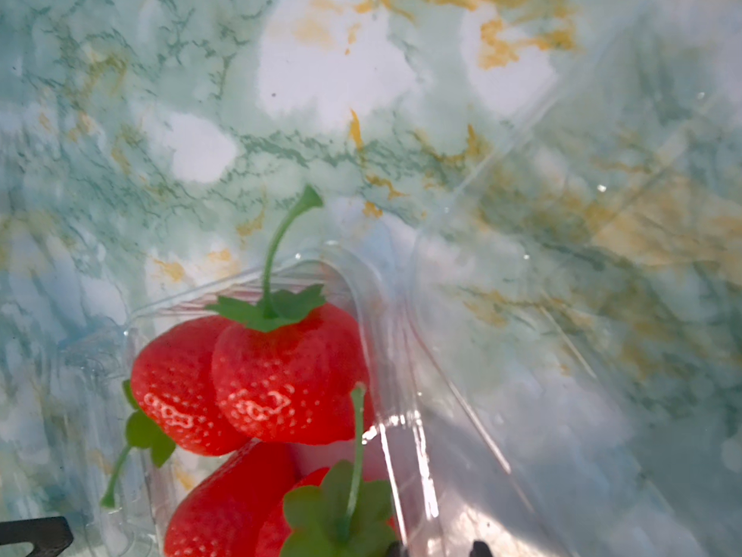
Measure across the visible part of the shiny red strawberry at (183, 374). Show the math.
Physical span ≈ 3.4 cm
Endpoints: (176, 326), (196, 453)
Apparent span = √((196 − 176)² + (453 − 326)²) = 129 px
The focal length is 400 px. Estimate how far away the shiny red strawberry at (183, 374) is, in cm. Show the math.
Distance = focal length × physical span ÷ apparent span = 400 × 3.4 ÷ 129 = 10.5 cm
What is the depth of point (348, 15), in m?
0.111
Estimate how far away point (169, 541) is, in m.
0.111
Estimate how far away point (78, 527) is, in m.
0.227
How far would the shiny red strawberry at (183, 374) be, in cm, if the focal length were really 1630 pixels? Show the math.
Distance = focal length × physical span ÷ apparent span = 1630 × 3.4 ÷ 129 = 43.0 cm
